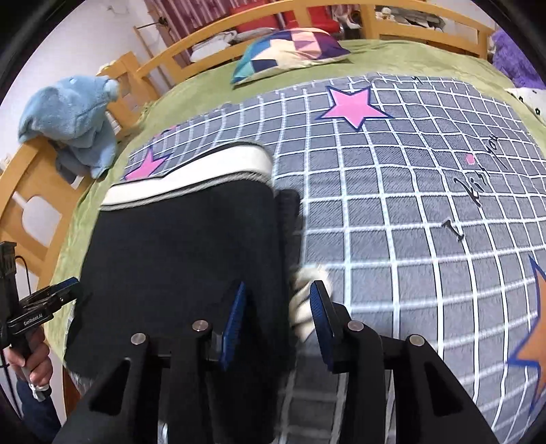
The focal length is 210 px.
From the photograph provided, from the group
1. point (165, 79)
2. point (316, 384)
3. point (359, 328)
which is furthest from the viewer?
point (165, 79)

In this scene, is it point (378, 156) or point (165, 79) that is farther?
point (165, 79)

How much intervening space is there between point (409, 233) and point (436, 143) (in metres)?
0.165

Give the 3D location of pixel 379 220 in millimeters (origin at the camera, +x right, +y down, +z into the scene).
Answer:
(102, -13, 193)

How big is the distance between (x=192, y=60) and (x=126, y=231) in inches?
67.35

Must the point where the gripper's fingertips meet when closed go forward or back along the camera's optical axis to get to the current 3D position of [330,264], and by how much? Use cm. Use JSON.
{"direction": "forward", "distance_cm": 5.7}

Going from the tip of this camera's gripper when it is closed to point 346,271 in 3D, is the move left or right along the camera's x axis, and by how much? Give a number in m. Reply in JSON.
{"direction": "right", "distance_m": 0.061}

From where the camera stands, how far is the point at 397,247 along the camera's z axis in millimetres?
174

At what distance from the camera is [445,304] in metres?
0.133

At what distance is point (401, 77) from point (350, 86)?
171 millimetres

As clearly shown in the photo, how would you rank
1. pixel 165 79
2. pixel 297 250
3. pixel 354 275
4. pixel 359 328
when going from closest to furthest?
pixel 359 328 → pixel 354 275 → pixel 297 250 → pixel 165 79

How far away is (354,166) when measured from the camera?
232mm

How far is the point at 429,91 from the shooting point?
0.250 meters

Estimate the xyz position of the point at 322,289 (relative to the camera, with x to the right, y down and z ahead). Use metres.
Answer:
(0.023, 0.029, 0.105)

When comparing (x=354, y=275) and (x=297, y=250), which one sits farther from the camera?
(x=297, y=250)

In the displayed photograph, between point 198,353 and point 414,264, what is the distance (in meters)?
0.182

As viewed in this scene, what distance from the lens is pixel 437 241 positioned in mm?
162

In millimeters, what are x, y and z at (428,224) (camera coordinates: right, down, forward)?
(152, -9, 174)

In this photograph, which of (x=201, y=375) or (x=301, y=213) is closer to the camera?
(x=201, y=375)

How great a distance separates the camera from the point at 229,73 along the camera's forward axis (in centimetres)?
62.1

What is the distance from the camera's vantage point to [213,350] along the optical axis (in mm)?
67

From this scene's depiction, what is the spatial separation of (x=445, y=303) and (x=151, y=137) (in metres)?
0.791

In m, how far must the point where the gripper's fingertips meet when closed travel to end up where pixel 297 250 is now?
0.078

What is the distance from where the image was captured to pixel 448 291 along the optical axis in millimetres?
137

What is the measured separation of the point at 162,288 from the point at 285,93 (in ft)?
1.250

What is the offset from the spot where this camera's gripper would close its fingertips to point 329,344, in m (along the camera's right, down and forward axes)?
(0.019, 0.006, -0.058)

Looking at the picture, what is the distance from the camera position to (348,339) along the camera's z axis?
0.071m
